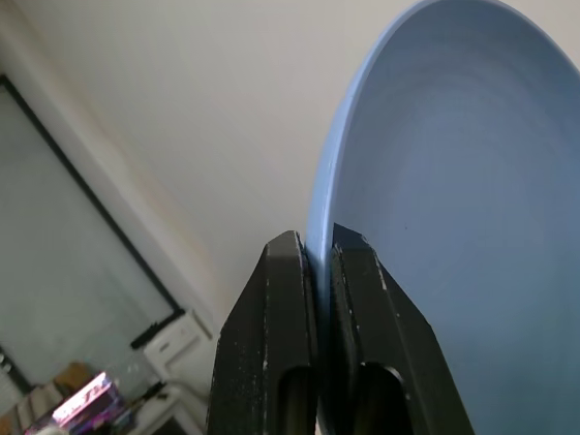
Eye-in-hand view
Query: distance camera the spot at column 435, row 194
Give it in cm. Use a full sentence.
Result: In camera coordinates, the spot at column 435, row 194 has a depth of 14.4 cm.
Query: distance camera the spot at column 483, row 51
Give it in cm. Use a full sentence.
Result: In camera coordinates, the spot at column 483, row 51 has a depth of 14.9 cm.
Query: distance camera the spot at column 467, row 69
Give it in cm. Use a full sentence.
Result: In camera coordinates, the spot at column 467, row 69 has a depth of 15.0 cm.
Query: distance camera the spot at column 477, row 129
Give it in cm. Use a full sentence.
Result: In camera coordinates, the spot at column 477, row 129 has a depth of 15.8 cm.
Query: distance camera the spot at column 530, row 166
Give it in cm. Use a full sentence.
Result: In camera coordinates, the spot at column 530, row 166 has a depth of 17.7 cm.
Query: distance camera the spot at column 515, row 162
Give it in cm. Use a full sentence.
Result: In camera coordinates, the spot at column 515, row 162 has a depth of 17.2 cm.
Query: How far back from the lens is the spot at column 308, row 254, in cm? Use a full sentence.
Result: Seen from the camera, the spot at column 308, row 254 lies at a depth of 8.4 cm.
